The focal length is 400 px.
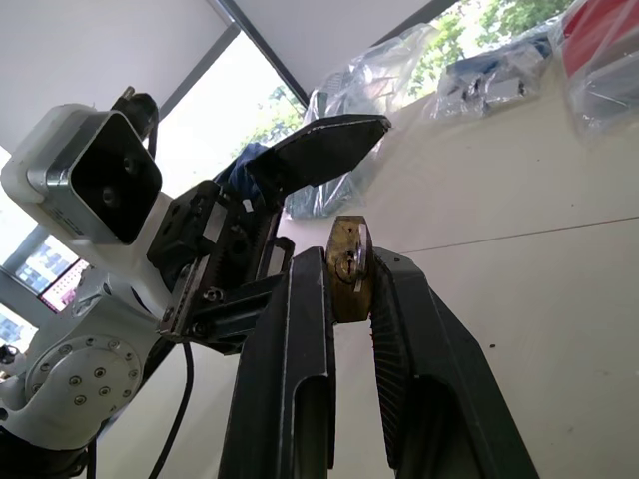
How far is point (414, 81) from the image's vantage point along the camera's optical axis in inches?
21.46

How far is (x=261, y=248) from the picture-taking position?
16.7 centimetres

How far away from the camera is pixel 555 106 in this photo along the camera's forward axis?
0.358 meters

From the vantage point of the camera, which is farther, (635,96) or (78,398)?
(635,96)

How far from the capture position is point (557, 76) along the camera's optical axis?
38.5 cm

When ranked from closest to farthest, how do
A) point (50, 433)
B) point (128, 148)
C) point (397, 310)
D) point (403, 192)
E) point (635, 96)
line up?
point (397, 310), point (128, 148), point (50, 433), point (635, 96), point (403, 192)

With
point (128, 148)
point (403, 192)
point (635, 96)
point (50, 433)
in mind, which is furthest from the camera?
point (403, 192)

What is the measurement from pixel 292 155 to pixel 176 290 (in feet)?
0.233

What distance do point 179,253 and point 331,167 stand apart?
7.2cm

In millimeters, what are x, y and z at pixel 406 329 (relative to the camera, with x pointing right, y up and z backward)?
(16, -16, -67)

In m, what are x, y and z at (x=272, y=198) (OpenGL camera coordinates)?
(-0.019, 0.018, -0.178)

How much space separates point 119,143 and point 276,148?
0.194 feet

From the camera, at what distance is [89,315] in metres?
0.189

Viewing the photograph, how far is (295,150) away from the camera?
0.533 ft

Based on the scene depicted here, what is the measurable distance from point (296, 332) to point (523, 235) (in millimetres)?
256

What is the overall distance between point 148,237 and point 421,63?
19.91 inches

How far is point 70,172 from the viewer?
12.2 centimetres

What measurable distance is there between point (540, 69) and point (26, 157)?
0.465 meters

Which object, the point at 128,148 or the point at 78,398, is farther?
the point at 78,398

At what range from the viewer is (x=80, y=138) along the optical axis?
5.15 inches

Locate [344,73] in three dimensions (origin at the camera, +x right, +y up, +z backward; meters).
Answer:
(0.048, 0.247, -0.587)

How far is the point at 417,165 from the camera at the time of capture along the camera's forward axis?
472mm
